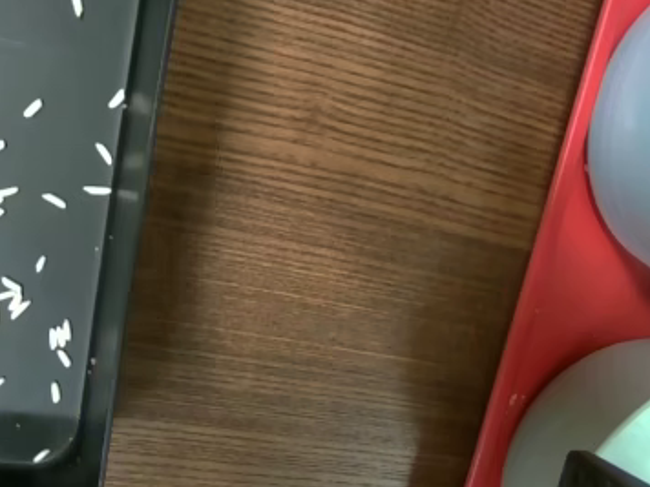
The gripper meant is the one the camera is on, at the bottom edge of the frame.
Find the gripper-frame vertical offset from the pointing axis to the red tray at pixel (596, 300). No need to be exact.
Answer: 0.03 metres down
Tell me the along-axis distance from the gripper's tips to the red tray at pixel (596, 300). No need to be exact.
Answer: approx. 0.11 metres
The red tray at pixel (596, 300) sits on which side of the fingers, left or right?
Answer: right
